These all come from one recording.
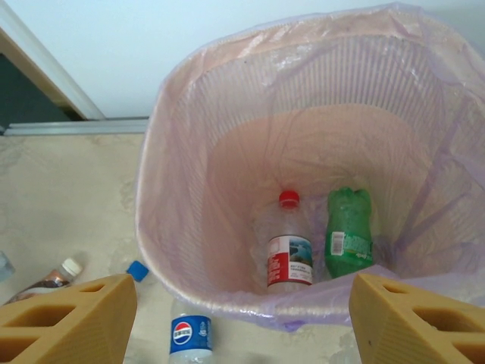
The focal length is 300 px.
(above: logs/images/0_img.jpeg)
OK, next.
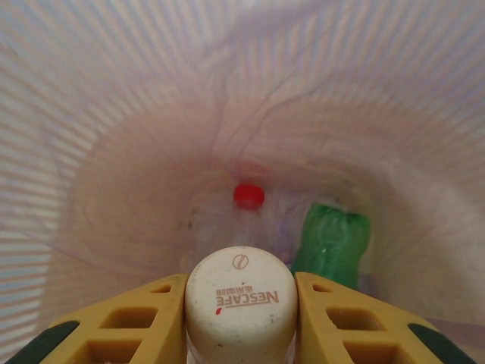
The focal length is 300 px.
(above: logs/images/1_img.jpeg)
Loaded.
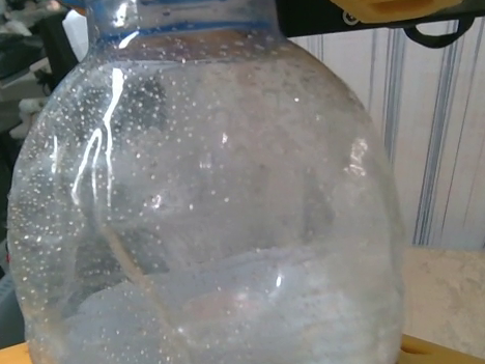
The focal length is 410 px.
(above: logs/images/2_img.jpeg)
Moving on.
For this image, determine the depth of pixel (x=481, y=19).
I'd estimate 56.2 cm.
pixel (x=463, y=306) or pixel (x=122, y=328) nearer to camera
Pixel (x=122, y=328) is nearer.
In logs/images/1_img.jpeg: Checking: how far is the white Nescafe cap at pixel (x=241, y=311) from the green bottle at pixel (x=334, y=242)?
Best guess: 21.4 cm.
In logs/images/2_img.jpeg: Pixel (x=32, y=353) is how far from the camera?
Estimated at 6.3 cm.
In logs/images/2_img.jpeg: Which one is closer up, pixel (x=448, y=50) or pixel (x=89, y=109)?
Closer: pixel (x=89, y=109)
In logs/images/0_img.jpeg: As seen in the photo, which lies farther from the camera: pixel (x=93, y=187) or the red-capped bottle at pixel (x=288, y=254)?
It would be pixel (x=93, y=187).
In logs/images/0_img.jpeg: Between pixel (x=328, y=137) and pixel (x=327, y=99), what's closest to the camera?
Pixel (x=327, y=99) is closer to the camera.
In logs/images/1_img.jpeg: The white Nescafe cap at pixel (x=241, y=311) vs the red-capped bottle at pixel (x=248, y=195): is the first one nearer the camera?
Yes
